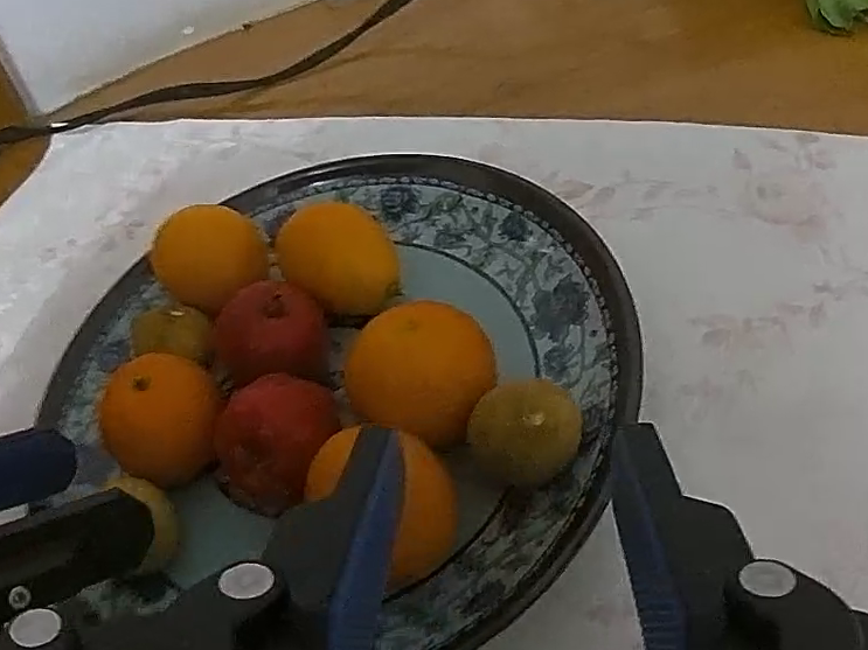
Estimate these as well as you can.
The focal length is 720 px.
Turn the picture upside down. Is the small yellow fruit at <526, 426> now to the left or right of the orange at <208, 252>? Left.
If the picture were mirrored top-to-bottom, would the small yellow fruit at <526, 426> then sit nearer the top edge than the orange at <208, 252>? Yes.
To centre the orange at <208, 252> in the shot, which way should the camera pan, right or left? Left.
